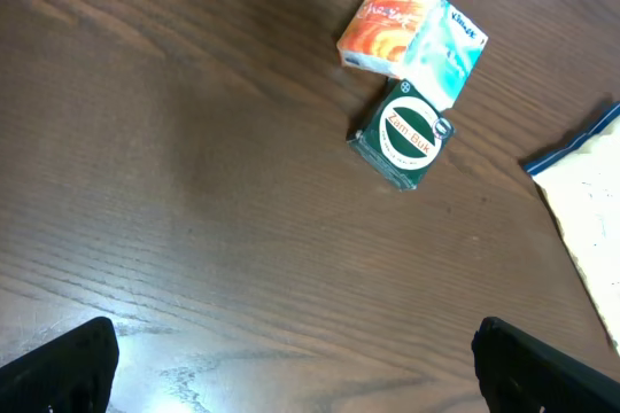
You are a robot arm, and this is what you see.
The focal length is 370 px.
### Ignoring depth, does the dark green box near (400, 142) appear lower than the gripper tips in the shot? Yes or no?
No.

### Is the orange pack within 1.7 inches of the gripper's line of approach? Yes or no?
No.

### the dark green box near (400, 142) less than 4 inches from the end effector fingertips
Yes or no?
No.

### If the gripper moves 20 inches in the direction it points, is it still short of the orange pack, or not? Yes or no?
No.

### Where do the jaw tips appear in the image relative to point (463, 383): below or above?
Above.

